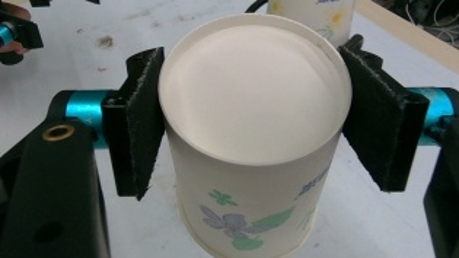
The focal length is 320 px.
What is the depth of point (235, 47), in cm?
9.9
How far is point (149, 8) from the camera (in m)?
0.49
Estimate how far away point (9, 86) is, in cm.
38.2
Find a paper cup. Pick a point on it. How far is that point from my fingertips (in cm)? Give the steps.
Where the fingertips would meet: at (250, 107), depth ≈ 11.2 cm
Paper cup: at (254, 79), depth ≈ 9.3 cm
Forward = object depth - fingertip depth = 9.3 - 11.2 = -1.9 cm
Right of the fingertips ≈ 0.0 cm
Down from the fingertips ≈ -0.9 cm
Total distance = √(forward² + right² + down²) = √((-1.9)² + 0.0² + (-0.9)²) = 2.1 cm
